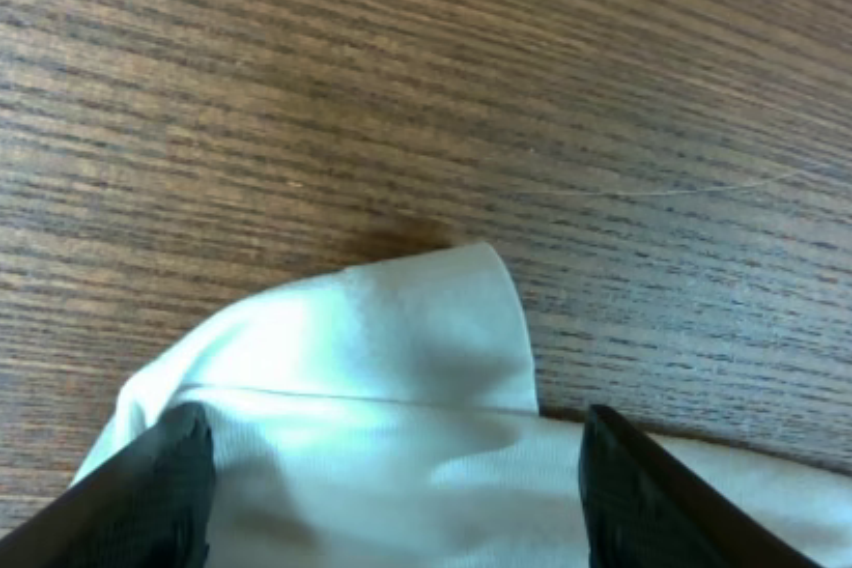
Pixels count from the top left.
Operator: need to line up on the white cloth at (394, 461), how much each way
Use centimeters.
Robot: right 0.0 / down 1.1
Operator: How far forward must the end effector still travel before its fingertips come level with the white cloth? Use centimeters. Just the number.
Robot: 0.6
